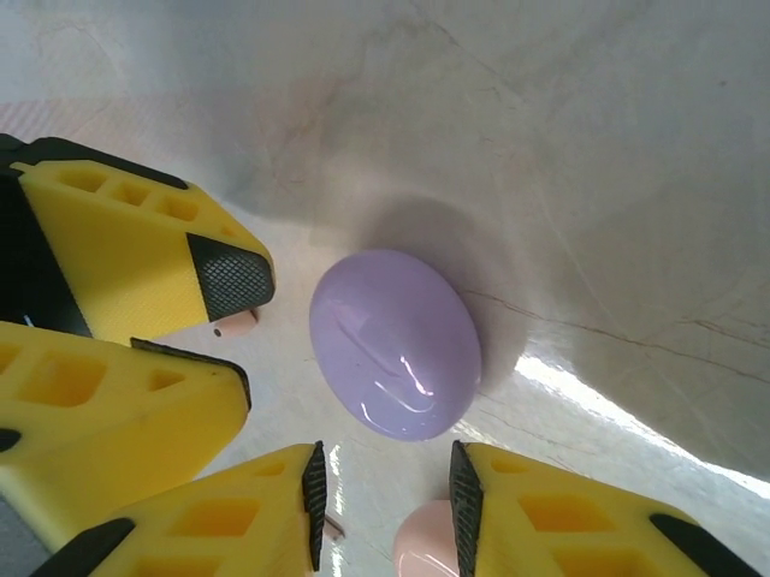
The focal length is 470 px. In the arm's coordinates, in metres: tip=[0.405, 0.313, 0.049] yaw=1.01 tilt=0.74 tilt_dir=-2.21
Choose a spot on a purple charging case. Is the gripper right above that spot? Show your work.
Purple charging case: pixel (395, 343)
Spot straight below the gripper: (442, 422)
Gap right in the image ≈ -0.011 m
Gap up in the image ≈ 0.016 m
Image right, in the arm's axes = (cos(yaw), sin(yaw)) = (cos(1.01), sin(1.01)) = (0.532, 0.847)
Image up, in the arm's axes = (-sin(yaw), cos(yaw)) = (-0.847, 0.532)
Move = gap right × image right + gap up × image up = -0.011 × (0.532, 0.847) + 0.016 × (-0.847, 0.532) = (-0.019, -0.001) m
Target = tip + move = (0.405, 0.313) + (-0.019, -0.001) = (0.386, 0.312) m
Length of the move = √((-0.019)² + (-0.001)²) = 0.019 m
Lined up (within 0.02 m)? 0.019 < 0.02, so yes
